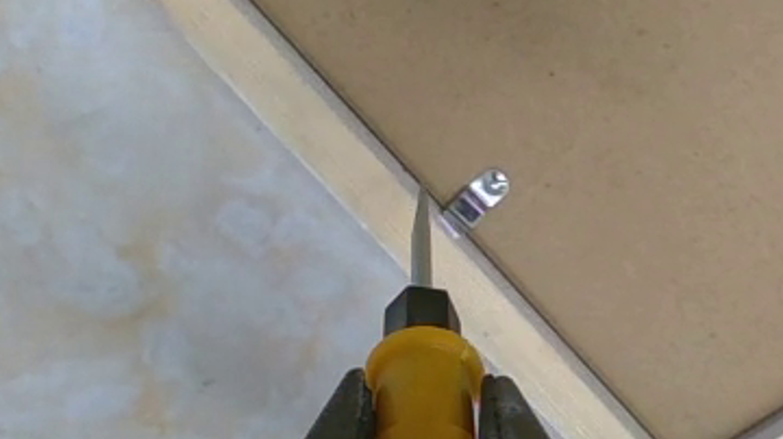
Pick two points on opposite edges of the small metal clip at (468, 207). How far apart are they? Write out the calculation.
Physical size ≈ 2.0 cm
Edges: (450, 226), (504, 172)
Size in the image = sqrt((504 - 450)^2 + (226 - 172)^2) = 76 px
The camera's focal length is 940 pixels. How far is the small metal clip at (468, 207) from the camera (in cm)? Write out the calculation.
Distance from the camera = focal length * physical size / size in the image = 940 * 2.0 / 76 = 24.7 cm
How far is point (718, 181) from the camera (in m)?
0.237
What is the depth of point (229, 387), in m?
0.286
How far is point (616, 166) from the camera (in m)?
0.239
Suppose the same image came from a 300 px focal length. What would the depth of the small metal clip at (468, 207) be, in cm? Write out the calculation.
Distance from the camera = focal length * physical size / size in the image = 300 * 2.0 / 76 = 7.9 cm
